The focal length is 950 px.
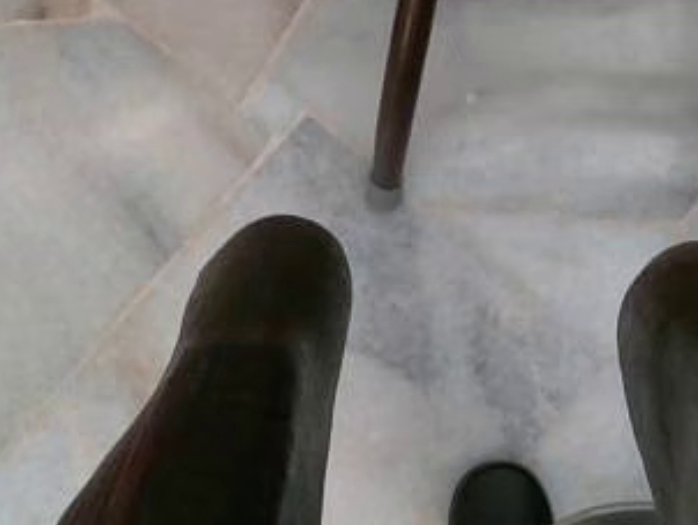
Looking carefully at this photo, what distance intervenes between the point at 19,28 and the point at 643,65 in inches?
17.98

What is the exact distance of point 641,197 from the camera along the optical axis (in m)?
0.66

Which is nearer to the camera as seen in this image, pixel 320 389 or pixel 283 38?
pixel 320 389

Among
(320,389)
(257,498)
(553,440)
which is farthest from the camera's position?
(553,440)

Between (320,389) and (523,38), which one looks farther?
(523,38)

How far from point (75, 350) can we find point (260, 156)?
18.6cm

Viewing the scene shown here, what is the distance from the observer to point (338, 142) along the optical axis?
26.47 inches

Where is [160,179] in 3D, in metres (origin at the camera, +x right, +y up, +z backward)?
(-0.133, 0.060, -0.677)

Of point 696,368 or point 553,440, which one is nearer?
point 696,368

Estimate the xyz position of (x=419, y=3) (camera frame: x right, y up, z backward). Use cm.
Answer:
(3.9, 14.4, -51.6)

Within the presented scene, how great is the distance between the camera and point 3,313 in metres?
0.67

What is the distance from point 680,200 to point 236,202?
315mm

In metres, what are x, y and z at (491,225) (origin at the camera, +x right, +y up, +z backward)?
(0.100, 0.026, -0.659)

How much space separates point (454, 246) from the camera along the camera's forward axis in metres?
0.66

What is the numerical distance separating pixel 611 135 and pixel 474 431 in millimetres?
232

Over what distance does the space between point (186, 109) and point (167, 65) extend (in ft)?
0.12

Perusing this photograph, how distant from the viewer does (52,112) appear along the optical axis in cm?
69.0

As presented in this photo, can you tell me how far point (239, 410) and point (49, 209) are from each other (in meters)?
0.65

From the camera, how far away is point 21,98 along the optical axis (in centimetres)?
69.4

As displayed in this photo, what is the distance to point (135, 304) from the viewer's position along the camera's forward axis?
66.6 centimetres

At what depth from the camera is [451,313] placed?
2.139 feet

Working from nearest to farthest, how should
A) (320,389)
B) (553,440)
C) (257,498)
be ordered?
(257,498) < (320,389) < (553,440)

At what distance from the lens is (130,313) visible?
26.19 inches
